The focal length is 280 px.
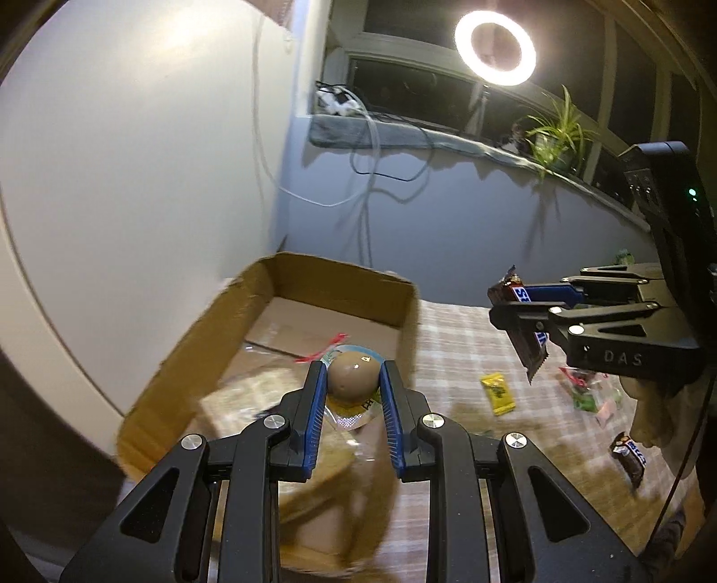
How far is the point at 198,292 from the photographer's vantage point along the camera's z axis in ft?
0.98

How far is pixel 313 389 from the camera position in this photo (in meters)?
0.10

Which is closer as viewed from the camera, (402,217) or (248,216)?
(248,216)

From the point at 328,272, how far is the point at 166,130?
0.22m

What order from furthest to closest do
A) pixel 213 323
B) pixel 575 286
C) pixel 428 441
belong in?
1. pixel 213 323
2. pixel 575 286
3. pixel 428 441

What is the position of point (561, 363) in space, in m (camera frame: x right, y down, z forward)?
(0.279, 0.090, 0.284)

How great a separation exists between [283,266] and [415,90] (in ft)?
4.29

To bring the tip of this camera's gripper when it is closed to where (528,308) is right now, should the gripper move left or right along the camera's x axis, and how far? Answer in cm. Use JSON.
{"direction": "right", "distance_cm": 10.5}

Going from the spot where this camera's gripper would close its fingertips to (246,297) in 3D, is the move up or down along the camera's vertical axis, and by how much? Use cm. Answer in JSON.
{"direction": "up", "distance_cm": 3.4}

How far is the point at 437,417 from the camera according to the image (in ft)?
0.26

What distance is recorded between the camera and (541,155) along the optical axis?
1.682ft

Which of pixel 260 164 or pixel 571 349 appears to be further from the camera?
pixel 260 164

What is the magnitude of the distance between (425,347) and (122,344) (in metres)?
0.29

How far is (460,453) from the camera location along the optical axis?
6.3 centimetres

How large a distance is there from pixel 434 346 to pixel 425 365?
0.03 meters

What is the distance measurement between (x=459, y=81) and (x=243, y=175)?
1.28 meters

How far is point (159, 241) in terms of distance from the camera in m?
0.21

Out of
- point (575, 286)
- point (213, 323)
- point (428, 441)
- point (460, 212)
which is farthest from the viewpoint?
point (460, 212)

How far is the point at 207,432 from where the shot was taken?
180 mm

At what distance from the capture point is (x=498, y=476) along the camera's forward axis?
0.197 feet

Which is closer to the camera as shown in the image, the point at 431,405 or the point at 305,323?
the point at 431,405

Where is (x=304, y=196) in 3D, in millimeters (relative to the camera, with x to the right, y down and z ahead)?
(-123, -255, 663)

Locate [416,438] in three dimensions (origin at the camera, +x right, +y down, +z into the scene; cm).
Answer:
(1.9, 4.3, 7.4)

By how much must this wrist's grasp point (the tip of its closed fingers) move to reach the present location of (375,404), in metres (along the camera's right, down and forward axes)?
(0.011, 0.015, -0.011)

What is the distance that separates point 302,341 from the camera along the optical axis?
0.27 metres

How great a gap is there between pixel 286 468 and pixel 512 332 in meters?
0.15

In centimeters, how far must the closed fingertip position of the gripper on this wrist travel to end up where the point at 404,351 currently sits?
12.3
